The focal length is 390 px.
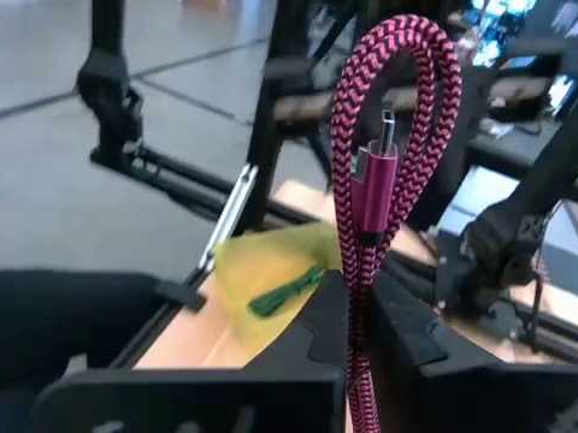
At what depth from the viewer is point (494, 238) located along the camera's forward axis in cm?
48.5

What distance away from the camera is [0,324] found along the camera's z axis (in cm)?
55.5

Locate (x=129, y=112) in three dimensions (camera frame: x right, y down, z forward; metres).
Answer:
(-0.232, -0.152, 0.586)

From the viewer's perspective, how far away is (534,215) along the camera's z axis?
46.0 centimetres

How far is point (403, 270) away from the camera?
58.7 cm

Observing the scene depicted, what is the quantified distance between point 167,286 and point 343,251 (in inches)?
16.54

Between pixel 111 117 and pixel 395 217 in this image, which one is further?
pixel 111 117

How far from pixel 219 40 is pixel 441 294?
4191 mm

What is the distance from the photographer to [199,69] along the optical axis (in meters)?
3.393

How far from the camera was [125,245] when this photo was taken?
62.96 inches

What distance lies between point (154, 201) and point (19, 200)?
512 mm

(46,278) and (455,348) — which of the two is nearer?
(455,348)

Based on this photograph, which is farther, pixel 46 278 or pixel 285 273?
pixel 46 278

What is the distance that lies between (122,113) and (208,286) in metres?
0.288

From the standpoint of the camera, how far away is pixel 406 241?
663 millimetres

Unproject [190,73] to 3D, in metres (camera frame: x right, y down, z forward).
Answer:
(-0.795, -1.167, 3.245)

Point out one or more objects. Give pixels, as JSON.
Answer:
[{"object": "green cable", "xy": [287, 290]}]

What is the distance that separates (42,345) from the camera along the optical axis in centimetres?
56.3
